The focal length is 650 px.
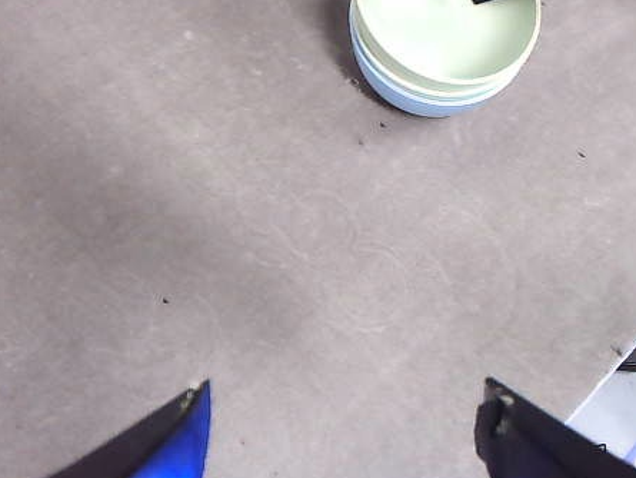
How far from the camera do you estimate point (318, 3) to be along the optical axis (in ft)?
1.835

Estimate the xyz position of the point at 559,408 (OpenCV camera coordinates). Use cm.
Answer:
(17.2, 12.0, 45.0)

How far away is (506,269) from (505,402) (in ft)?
1.274

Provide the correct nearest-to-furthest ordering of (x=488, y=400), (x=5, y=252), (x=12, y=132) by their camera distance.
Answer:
1. (x=488, y=400)
2. (x=5, y=252)
3. (x=12, y=132)

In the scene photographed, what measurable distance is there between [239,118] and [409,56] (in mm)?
141

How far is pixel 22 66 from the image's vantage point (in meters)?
0.511

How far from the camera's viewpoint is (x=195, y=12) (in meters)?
0.545

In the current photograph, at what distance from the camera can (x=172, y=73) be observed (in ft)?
1.710

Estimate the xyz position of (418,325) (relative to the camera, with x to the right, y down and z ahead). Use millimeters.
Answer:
(73, 63, 465)

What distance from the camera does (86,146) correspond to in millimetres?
491

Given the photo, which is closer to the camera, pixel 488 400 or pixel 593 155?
pixel 488 400

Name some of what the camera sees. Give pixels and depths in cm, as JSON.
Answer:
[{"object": "stacked bowls", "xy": [430, 26], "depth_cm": 51.9}]

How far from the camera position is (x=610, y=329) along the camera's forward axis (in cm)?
47.5

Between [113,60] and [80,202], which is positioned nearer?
[80,202]

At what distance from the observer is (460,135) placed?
0.526 metres

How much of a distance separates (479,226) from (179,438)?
16.49 inches

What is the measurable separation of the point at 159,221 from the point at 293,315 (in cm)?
11.9

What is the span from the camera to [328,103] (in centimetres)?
52.3
